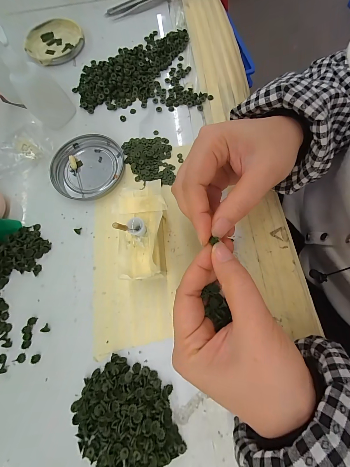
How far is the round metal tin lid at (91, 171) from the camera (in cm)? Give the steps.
Opposite edges: (49, 167), (123, 167)
Real size ~ 8.4 cm
Size in the image = 123 - 49 = 74 px
Focal length ~ 230 px
Depth = focal length * real size / size in the image = 230 * 8.4 / 74 = 26.1 cm
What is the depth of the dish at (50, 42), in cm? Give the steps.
Opposite edges: (24, 42), (84, 42)
Real size ~ 8.5 cm
Size in the image = 84 - 24 = 60 px
Depth = focal length * real size / size in the image = 230 * 8.5 / 60 = 32.6 cm
